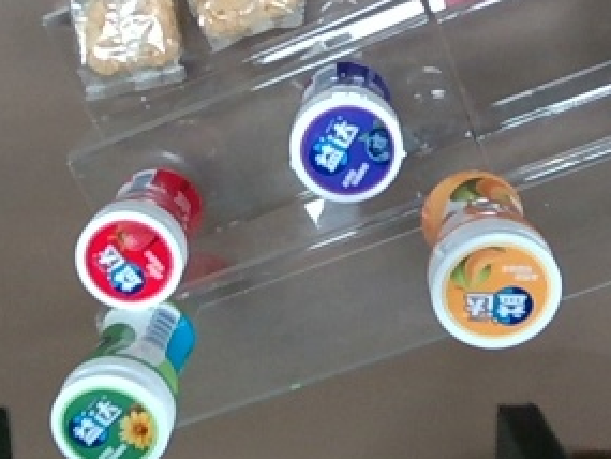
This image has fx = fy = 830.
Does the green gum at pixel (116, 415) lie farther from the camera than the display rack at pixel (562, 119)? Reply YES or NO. NO
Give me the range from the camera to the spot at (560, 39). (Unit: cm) 53.3
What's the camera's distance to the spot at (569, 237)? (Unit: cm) 57.0
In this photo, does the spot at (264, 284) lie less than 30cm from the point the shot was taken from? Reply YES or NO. NO
